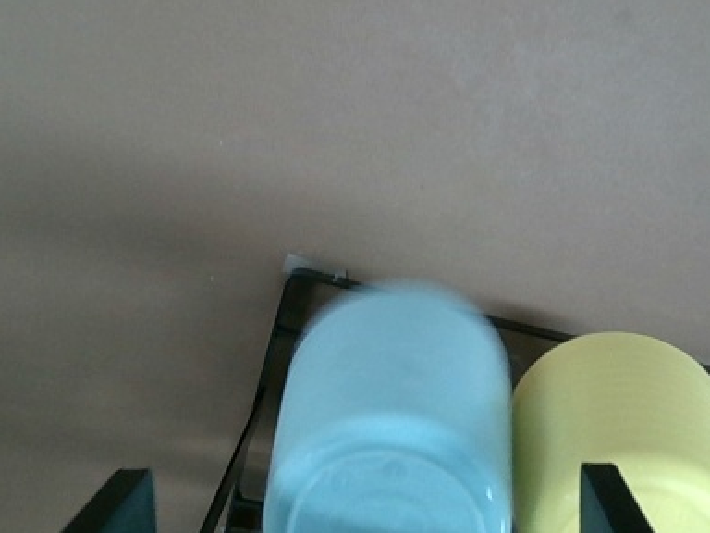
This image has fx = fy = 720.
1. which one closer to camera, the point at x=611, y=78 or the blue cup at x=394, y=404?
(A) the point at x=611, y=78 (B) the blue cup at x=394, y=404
B
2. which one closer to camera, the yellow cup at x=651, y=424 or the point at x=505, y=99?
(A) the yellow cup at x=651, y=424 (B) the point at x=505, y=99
A
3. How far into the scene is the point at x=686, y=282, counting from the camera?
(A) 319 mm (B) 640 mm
A
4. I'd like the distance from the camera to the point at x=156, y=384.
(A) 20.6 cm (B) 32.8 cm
B
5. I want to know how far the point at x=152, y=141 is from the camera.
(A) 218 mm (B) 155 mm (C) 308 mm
C
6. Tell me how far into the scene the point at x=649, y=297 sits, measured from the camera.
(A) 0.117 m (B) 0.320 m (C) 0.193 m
B
